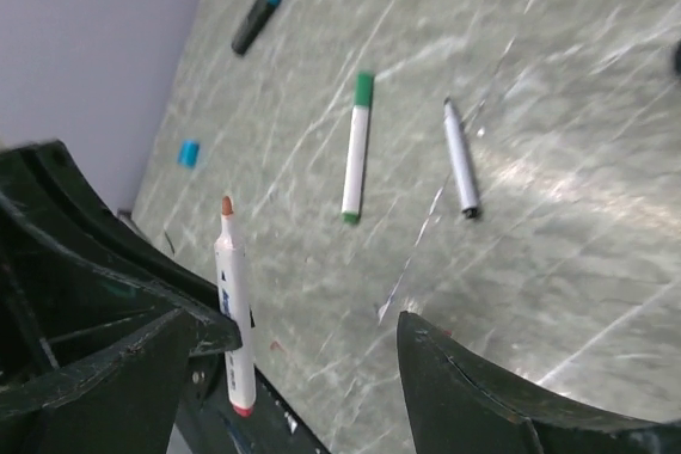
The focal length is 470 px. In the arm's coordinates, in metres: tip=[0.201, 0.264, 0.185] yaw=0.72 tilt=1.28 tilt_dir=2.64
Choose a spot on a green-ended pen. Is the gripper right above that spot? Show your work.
Green-ended pen: at (363, 93)
Spot straight below the gripper: (535, 349)
Gap right in the image ≈ -0.105 m
Gap up in the image ≈ 0.206 m
Image right, in the arm's axes = (cos(yaw), sin(yaw)) = (cos(0.72), sin(0.72)) = (0.752, 0.659)
Image up, in the arm's axes = (-sin(yaw), cos(yaw)) = (-0.659, 0.752)
Move = gap right × image right + gap up × image up = -0.105 × (0.752, 0.659) + 0.206 × (-0.659, 0.752) = (-0.215, 0.086) m
Goal = tip + move = (0.201, 0.264) + (-0.215, 0.086) = (-0.014, 0.350) m
Length of the move = √((-0.215)² + 0.086²) = 0.232 m
Lined up (within 0.02 m)? 0.232 ≥ 0.02, so no
